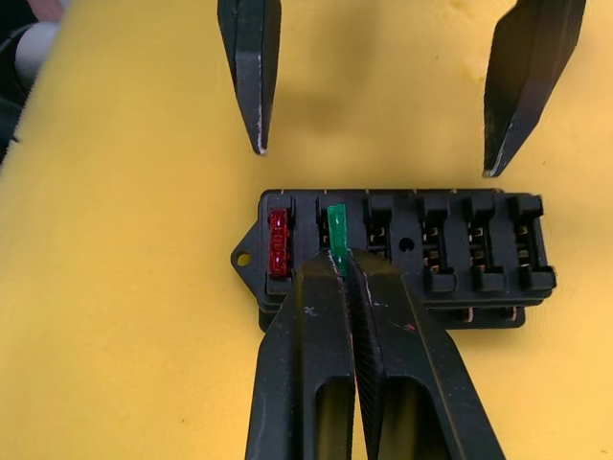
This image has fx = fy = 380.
[request] how far behind the point at (401, 311), depth-wise, is the point at (482, 242) (meters)? Round it. Answer in a sentence.
[reply] I'd say 0.05 m.
[request] Report the point-to-point distance between the point at (482, 242) and the point at (401, 311). (Unit: meters) Round it. Answer in a sentence.
[reply] My estimate is 0.07 m.
[request] Report the depth value at the point at (450, 201). (Unit: meters) Round it. Tell me briefly.
[reply] Around 0.12 m.
[request] What depth would a depth sensor at the camera report for the point at (496, 254) (meters)? Round it. Tell me briefly.
[reply] Approximately 0.12 m.
[request] Estimate how far from the lens the point at (304, 348) is. (Unit: meters) Round it. Tell me briefly.
[reply] About 0.06 m.
[request] Could you estimate how far the point at (228, 256) is from the camera (meters)? Round it. Tell me briefly.
[reply] Approximately 0.14 m.
